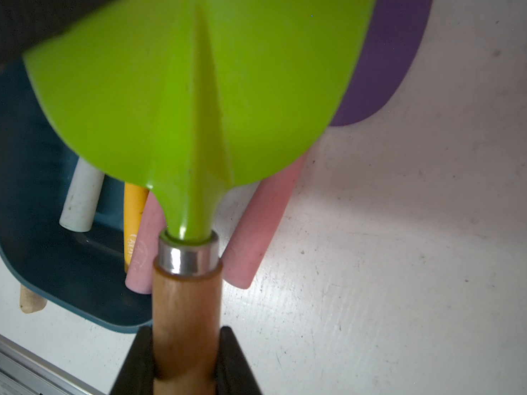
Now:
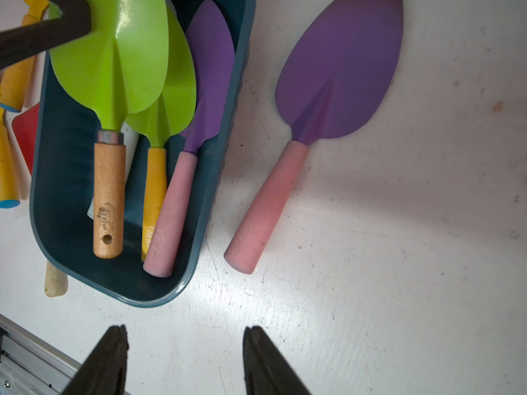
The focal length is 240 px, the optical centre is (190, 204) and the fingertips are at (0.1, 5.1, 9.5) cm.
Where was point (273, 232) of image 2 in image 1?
[272, 238]
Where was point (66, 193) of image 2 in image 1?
[32, 199]
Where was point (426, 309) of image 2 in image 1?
[445, 319]
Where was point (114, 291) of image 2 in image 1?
[91, 314]
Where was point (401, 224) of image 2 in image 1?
[421, 226]
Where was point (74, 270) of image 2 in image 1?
[45, 290]
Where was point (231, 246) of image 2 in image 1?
[225, 257]
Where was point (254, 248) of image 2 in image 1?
[251, 260]
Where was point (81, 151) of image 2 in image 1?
[50, 149]
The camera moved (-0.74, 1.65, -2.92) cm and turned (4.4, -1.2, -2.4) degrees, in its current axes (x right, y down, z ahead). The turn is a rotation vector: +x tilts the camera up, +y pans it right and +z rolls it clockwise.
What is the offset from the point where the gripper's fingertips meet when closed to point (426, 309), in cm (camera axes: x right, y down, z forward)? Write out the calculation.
Same point in image 1: (445, 319)
Lens distortion: small
Corrected for the turn = (445, 319) rotated by (-4.4, 1.2, 2.4) degrees = (462, 357)
Disparity in y = 357 − 309 = 48 px
Pixels from centre = 357 − 204 = 153 px
Depth = (focal length × move down − pixels from centre × move ahead) ÷ disparity = (240 × 1.65 − 153 × (-2.92)) ÷ 48 = (396 − (-446.76)) ÷ 48 = 842.76 ÷ 48 = 17.6 cm
Right of the camera ≈ 17.5 cm
Down from the camera ≈ 7.2 cm
From the fingertips = (right, down, depth) − fingertips = (17.5, 7.2, 17.6) − (0.1, 5.1, 9.5) = (17.4, 2.1, 8.1) cm
Between the fingers? no
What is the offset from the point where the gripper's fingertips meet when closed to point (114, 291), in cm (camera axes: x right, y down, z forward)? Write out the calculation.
Same point in image 1: (91, 314)
Lens distortion: small
Corrected for the turn = (91, 314) rotated by (-4.4, 1.2, 2.4) degrees = (88, 332)
Disparity in y = 332 − 291 = 41 px
Pixels from centre = 332 − 204 = 128 px
Depth = (focal length × move down − pixels from centre × move ahead) ÷ disparity = (240 × 1.65 − 128 × (-2.92)) ÷ 41 = (396 − (-373.76)) ÷ 41 = 769.76 ÷ 41 = 18.8 cm
Right of the camera ≈ -5.9 cm
Down from the camera ≈ 6.4 cm
From the fingertips = (right, down, depth) − fingertips = (-5.9, 6.4, 18.8) − (0.1, 5.1, 9.5) = (-6.0, 1.3, 9.3) cm
Between the fingers? no
